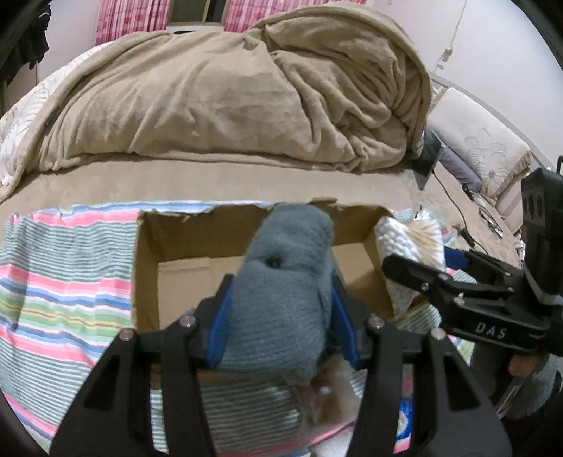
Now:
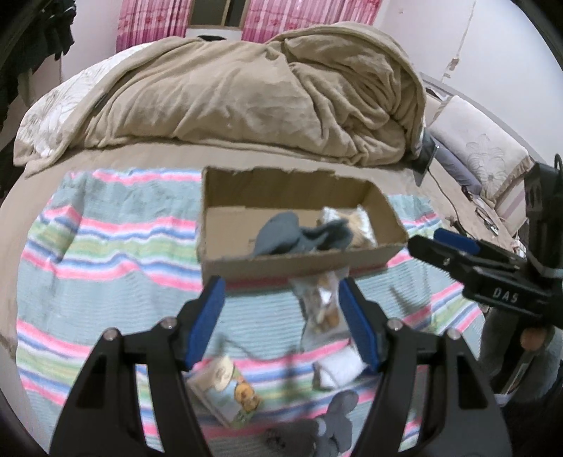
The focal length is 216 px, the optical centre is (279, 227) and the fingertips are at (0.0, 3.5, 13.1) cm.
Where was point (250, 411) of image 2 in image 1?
out of view
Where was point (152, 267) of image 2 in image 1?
[99, 349]
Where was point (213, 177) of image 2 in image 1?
[156, 225]
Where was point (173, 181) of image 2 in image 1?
[118, 223]
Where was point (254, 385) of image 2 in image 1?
out of view
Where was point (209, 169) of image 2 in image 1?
[147, 216]
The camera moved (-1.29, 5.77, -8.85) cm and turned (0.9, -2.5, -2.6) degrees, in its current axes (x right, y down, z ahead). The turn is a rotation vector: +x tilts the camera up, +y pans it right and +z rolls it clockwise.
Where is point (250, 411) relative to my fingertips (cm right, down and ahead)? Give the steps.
Same point in image 1: out of view, so can't triangulate
Estimated depth ≈ 13.8 cm
Right of the camera ≈ -2.6 cm
Down from the camera ≈ 16.3 cm
Offset = (right, down, depth) − fingertips = (-2.6, 16.3, 13.8) − (0.0, 3.5, 13.1) = (-2.6, 12.8, 0.7) cm
Between the fingers? no
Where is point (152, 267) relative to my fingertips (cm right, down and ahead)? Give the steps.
Same point in image 1: (99, 349)
Lens distortion: too large to triangulate
Estimated depth ≈ 20.1 cm
Right of the camera ≈ -13.7 cm
Down from the camera ≈ 4.4 cm
Offset = (right, down, depth) − fingertips = (-13.7, 4.4, 20.1) − (0.0, 3.5, 13.1) = (-13.7, 0.9, 7.0) cm
Between the fingers? no
